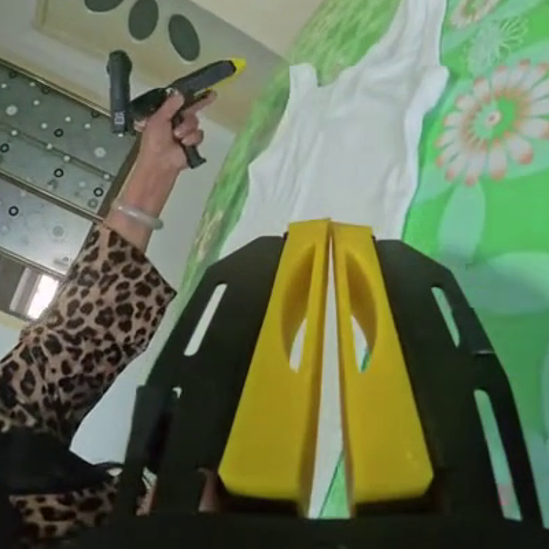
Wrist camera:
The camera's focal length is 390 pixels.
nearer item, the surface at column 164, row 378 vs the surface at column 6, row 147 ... the surface at column 164, row 378
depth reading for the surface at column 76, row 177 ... 2173 mm
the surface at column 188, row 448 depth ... 67 mm
